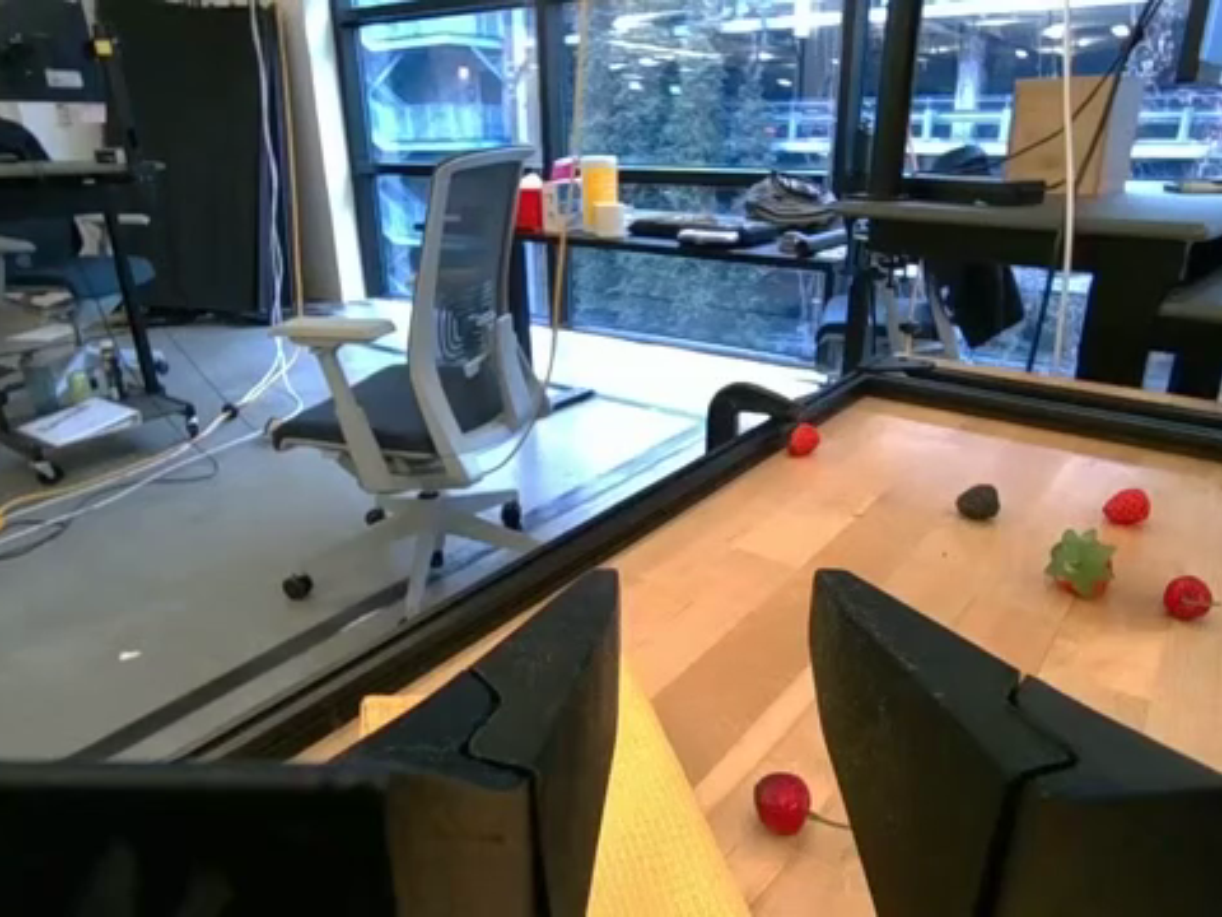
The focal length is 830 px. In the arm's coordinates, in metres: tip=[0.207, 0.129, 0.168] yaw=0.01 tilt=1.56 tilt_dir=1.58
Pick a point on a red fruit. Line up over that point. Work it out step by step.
Red fruit: at (782, 790)
Where the gripper would land: below the image
Offset right in the image ≈ 0.047 m
Offset up in the image ≈ 0.157 m
Image right, in the arm's axes = (cos(yaw), sin(yaw)) = (cos(0.01), sin(0.01)) = (1.000, 0.010)
Image up, in the arm's axes = (-sin(yaw), cos(yaw)) = (-0.010, 1.000)
Move = offset right × image right + offset up × image up = 0.047 × (1.000, 0.010) + 0.157 × (-0.010, 1.000) = (0.045, 0.157) m
Target = tip + move = (0.207, 0.129) + (0.045, 0.157) = (0.252, 0.286) m
Distance to move = √(0.045² + 0.157²) = 0.163 m
Already lined up (within 0.02 m)? 0.163 ≥ 0.02, so no
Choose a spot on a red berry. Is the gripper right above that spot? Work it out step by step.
Red berry: at (1185, 589)
Where the gripper would land: below the image
Offset right in the image ≈ 0.290 m
Offset up in the image ≈ 0.300 m
Image right, in the arm's axes = (cos(yaw), sin(yaw)) = (cos(0.01), sin(0.01)) = (1.000, 0.010)
Image up, in the arm's axes = (-sin(yaw), cos(yaw)) = (-0.010, 1.000)
Move = offset right × image right + offset up × image up = 0.290 × (1.000, 0.010) + 0.300 × (-0.010, 1.000) = (0.287, 0.303) m
Target = tip + move = (0.207, 0.129) + (0.287, 0.303) = (0.494, 0.432) m
Distance to move = √(0.287² + 0.303²) = 0.417 m
Lined up (within 0.02 m)? 0.417 ≥ 0.02, so no
